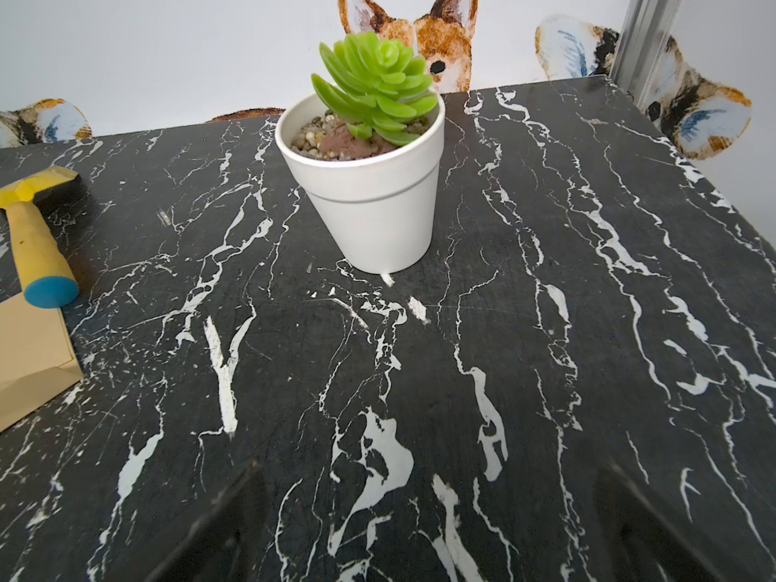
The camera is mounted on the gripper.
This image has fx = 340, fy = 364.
**Would panning the wrist camera slightly left bring the yellow toy shovel located at x=35, y=232 nearer the image centre?**
yes

**Hit the yellow toy shovel located at x=35, y=232 sideways toward the farthest side edge of the frame. Which way is that, left or right?**
right

